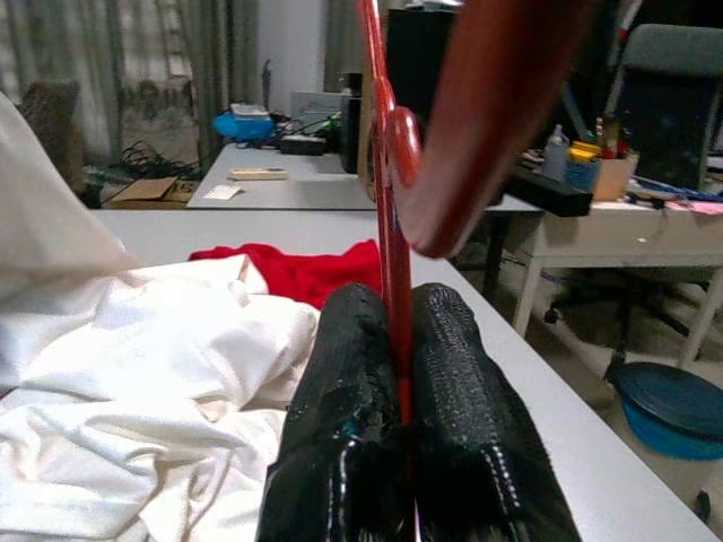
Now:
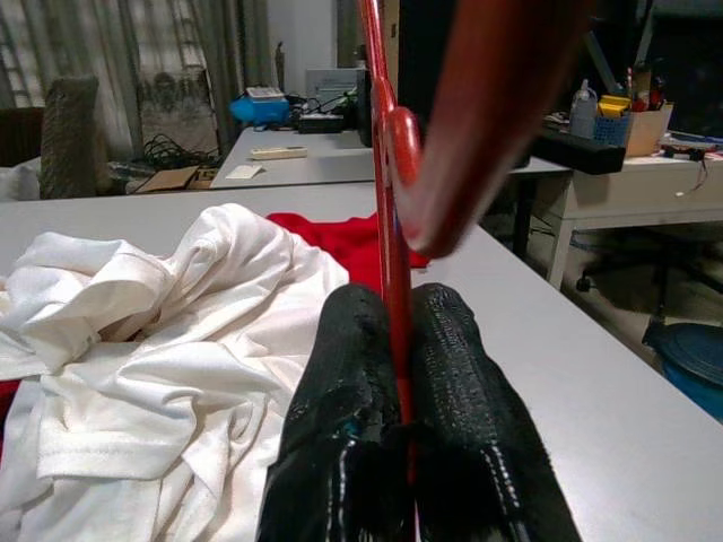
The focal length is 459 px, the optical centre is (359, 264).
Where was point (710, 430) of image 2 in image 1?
[652, 489]
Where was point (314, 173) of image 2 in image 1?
[294, 198]
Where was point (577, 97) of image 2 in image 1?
[550, 141]
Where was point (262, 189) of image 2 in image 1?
[240, 211]
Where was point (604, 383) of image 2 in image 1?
[559, 436]
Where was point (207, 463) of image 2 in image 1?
[164, 522]
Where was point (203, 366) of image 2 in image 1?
[168, 420]
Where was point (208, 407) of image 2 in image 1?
[170, 462]
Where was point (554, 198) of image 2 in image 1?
[525, 236]
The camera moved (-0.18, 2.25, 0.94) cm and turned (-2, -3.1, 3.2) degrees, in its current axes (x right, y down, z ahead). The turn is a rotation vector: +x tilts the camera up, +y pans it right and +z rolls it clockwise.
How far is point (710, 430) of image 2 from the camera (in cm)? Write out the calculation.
In image 1: (652, 489)
Lens distortion: small
With the camera's turn undone = (652, 489) rotated by (2, 3.1, -3.2) degrees = (695, 460)
Shift in y = 460 − 430 = 30 px
Pixels from centre = 460 − 264 = 196 px
Depth = (focal length × move down − pixels from centre × move ahead) / shift = (459 × 2.25 − 196 × 0.94) / 30 = (1032.75 − 184.24) / 30 = 848.51 / 30 = 28.3 cm
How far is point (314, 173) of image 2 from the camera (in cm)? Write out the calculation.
In image 1: (294, 198)
Lens distortion: small
With the camera's turn undone = (294, 198) rotated by (2, 3.1, -3.2) degrees = (315, 185)
Shift in y = 185 − 173 = 12 px
Pixels from centre = 185 − 264 = -79 px
Depth = (focal length × move down − pixels from centre × move ahead) / shift = (459 × 2.25 − (-79) × 0.94) / 12 = (1032.75 − (-74.26)) / 12 = 1107.01 / 12 = 92.3 cm
